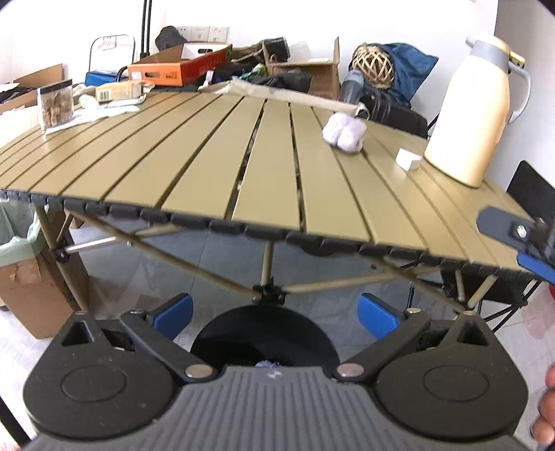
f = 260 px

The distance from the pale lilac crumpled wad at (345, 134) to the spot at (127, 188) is 30 cm.
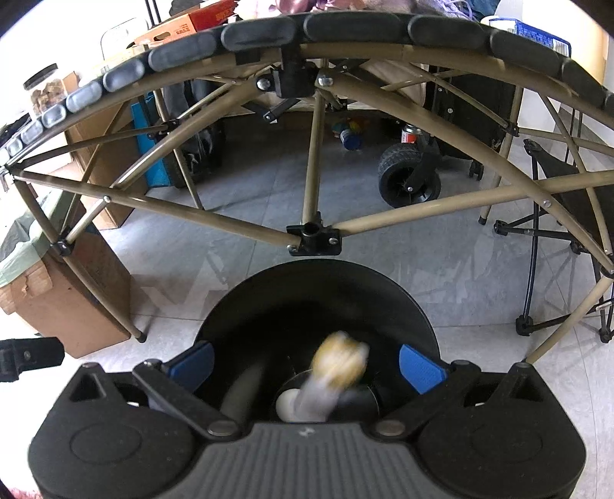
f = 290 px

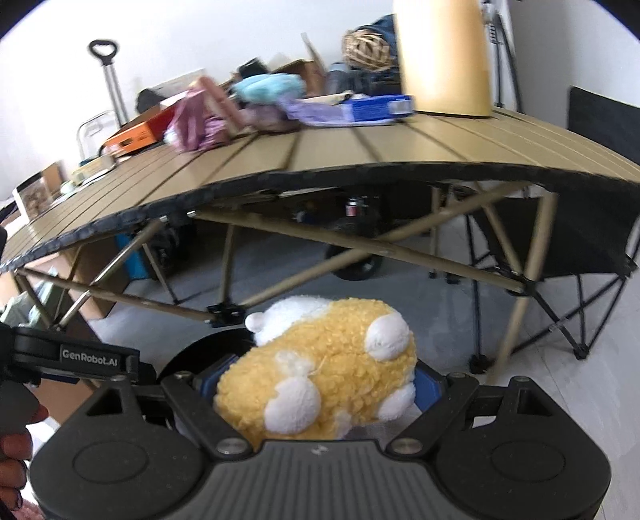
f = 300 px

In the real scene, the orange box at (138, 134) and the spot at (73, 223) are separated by 61 cm, point to point.
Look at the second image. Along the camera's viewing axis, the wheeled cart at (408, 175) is 66 cm out.
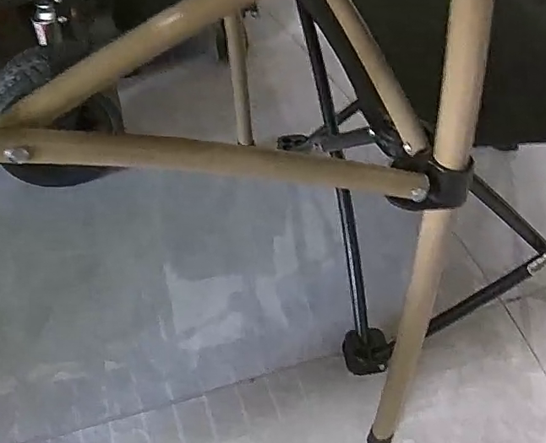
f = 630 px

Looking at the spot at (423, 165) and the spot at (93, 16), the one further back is the spot at (93, 16).
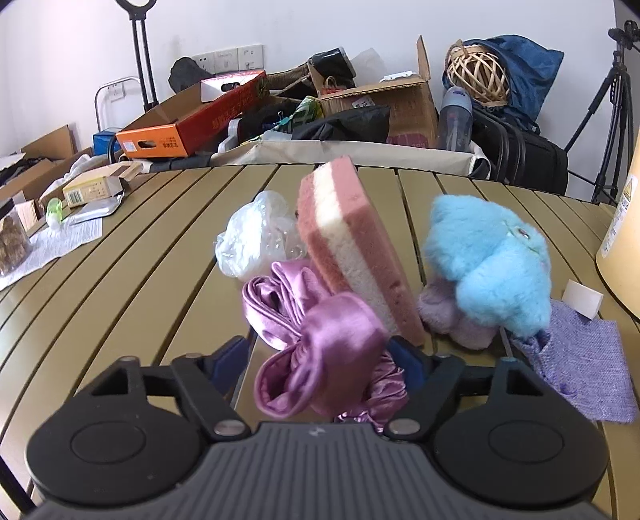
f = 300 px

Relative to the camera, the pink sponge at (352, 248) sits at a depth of 12 cm.
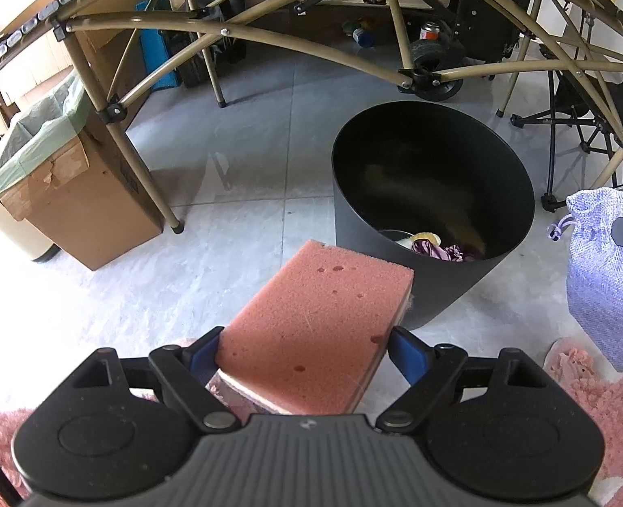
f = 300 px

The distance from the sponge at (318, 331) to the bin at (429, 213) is 39 cm.
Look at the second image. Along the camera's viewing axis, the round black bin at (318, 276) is 29 cm out.
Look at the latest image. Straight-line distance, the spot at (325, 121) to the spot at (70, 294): 74 cm.
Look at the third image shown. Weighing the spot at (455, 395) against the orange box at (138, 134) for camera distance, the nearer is the spot at (455, 395).
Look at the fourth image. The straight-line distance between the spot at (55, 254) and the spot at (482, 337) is 48 cm.
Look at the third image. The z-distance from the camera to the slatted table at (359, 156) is 18 cm.
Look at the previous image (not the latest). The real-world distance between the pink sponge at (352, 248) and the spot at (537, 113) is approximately 88 cm.
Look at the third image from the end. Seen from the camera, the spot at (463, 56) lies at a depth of 28 cm.
